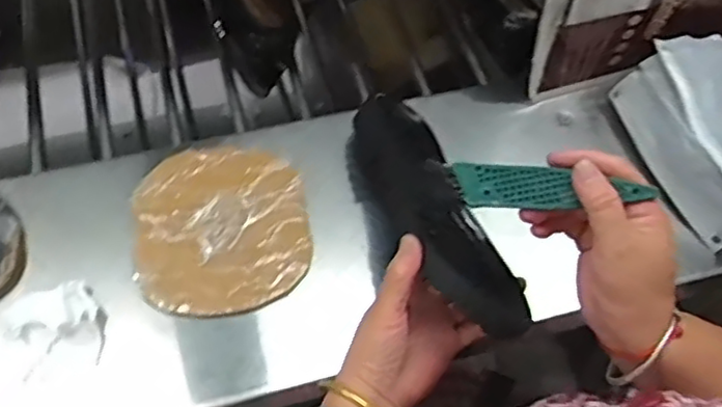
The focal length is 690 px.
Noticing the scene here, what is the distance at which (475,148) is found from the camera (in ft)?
2.256

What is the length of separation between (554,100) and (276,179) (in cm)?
28.3

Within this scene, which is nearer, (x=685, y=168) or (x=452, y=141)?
(x=685, y=168)

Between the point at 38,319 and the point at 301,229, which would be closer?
the point at 38,319

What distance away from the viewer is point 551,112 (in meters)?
0.669

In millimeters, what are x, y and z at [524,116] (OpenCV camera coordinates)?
(160, -85, 673)

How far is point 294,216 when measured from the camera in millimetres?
582

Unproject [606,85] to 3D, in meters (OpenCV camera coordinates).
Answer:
(0.242, -0.116, 0.679)

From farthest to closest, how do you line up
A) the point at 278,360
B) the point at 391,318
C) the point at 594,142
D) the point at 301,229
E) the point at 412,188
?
1. the point at 278,360
2. the point at 594,142
3. the point at 301,229
4. the point at 412,188
5. the point at 391,318

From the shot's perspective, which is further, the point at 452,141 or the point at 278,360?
the point at 278,360

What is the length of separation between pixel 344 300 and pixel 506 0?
1.435 feet

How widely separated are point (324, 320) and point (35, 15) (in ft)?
2.479

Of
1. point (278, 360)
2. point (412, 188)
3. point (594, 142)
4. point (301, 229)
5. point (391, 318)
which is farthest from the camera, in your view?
point (278, 360)

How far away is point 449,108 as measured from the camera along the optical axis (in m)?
0.680

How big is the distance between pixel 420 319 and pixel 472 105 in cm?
25.2

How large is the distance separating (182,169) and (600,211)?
362mm

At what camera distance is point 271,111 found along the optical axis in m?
1.002

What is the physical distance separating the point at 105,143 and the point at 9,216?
1.187 ft

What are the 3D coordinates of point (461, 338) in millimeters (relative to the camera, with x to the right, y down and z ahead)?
(75, 102, 517)

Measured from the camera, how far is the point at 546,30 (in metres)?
0.612

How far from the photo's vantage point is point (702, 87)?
1.995 ft

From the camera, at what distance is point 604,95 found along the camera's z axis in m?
0.683

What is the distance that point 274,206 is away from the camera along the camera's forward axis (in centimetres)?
58.3
